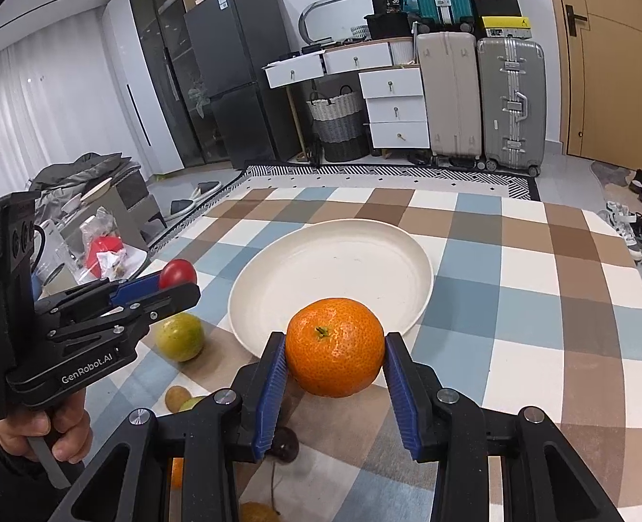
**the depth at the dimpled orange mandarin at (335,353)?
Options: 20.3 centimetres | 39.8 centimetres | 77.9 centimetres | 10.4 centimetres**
10.4 centimetres

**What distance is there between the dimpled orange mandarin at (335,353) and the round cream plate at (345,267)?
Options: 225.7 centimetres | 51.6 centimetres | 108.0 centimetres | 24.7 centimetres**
24.7 centimetres

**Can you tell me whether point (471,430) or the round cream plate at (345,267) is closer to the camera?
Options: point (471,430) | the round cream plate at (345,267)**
point (471,430)

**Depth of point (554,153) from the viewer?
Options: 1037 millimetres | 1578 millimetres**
1578 millimetres

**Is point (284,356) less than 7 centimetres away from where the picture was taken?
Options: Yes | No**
No

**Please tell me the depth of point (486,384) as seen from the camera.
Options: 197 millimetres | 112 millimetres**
197 millimetres

